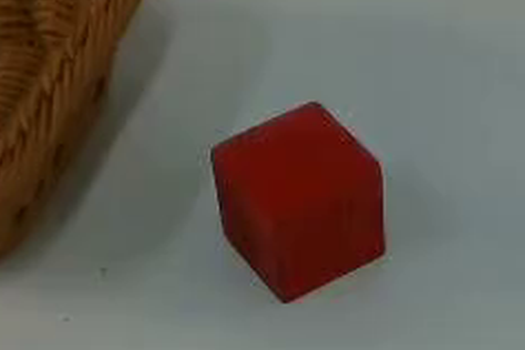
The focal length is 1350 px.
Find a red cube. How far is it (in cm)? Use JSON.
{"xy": [295, 178], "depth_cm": 50.7}
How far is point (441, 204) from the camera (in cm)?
56.4
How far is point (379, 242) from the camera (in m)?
0.539
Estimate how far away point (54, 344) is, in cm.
52.5
